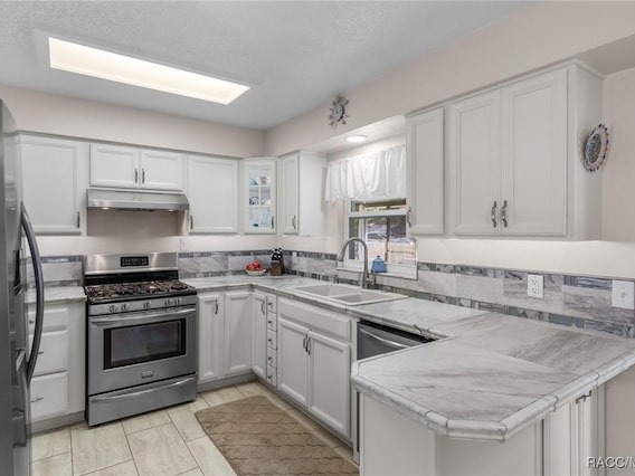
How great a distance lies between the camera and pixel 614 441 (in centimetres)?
178

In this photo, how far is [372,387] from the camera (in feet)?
3.94

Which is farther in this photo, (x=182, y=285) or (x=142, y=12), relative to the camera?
(x=182, y=285)

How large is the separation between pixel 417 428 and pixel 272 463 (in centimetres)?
154

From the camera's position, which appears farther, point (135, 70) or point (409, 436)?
point (135, 70)

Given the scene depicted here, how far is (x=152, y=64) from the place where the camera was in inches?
106

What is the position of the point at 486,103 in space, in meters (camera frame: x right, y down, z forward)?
(0.90, -0.72, 2.04)

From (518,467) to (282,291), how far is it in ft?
6.61

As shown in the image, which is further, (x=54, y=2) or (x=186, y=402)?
(x=186, y=402)

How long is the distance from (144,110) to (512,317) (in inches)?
134

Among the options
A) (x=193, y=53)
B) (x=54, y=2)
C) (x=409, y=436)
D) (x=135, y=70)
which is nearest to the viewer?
(x=409, y=436)

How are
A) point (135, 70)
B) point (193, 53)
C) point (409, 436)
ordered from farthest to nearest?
1. point (135, 70)
2. point (193, 53)
3. point (409, 436)

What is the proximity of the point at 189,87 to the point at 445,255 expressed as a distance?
2.41 metres

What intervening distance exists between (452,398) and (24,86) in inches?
140

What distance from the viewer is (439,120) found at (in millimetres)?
2271

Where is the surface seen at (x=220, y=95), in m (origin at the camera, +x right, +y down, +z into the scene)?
(-0.84, -1.24, 3.28)

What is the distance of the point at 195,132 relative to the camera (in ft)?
12.3

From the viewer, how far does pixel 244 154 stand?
161 inches

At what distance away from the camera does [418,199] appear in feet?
7.88

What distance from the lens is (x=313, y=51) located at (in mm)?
2346

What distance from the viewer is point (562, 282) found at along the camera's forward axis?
78.0 inches

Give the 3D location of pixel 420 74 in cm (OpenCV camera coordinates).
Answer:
(65, -103, 239)

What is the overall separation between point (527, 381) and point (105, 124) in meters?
3.54
